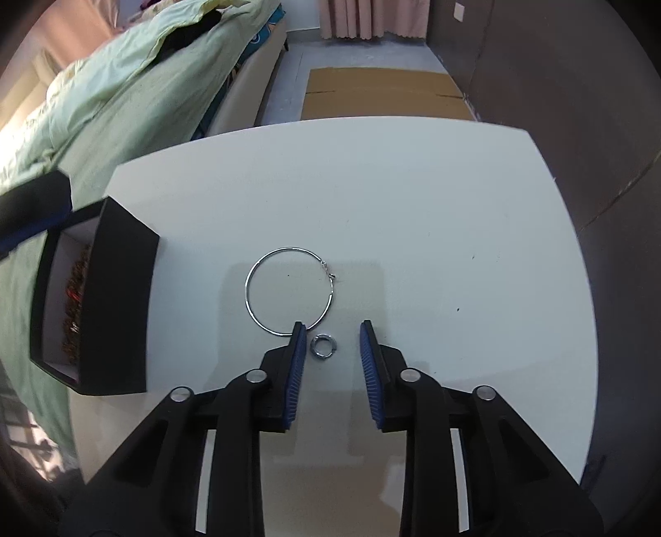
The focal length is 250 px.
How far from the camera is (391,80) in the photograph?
2.937ft

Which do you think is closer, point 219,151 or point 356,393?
point 356,393

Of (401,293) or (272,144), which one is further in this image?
(272,144)

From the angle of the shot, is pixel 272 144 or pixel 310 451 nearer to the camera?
pixel 310 451

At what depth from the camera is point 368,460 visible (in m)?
0.105

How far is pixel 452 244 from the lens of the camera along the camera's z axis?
141mm

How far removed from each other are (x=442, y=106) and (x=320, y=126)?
3.094 feet

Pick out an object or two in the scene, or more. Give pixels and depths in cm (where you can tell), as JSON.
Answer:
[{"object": "white table", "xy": [413, 207], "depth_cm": 15.2}, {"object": "large silver hoop", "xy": [253, 269]}, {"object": "small silver ring", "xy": [324, 344]}]

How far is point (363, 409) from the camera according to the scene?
4.55 inches

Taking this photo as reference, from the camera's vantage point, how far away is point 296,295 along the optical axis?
0.140 metres

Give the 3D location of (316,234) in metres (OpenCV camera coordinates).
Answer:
(-0.009, -0.018, 0.152)

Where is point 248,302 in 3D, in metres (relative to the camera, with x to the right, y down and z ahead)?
(-0.048, 0.022, 0.140)

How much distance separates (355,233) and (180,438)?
0.133 m

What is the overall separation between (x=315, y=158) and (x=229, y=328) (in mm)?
129

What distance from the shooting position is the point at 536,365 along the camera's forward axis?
108mm

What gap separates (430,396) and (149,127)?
43.8cm

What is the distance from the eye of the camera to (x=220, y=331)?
0.136 meters

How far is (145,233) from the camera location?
14.6 cm
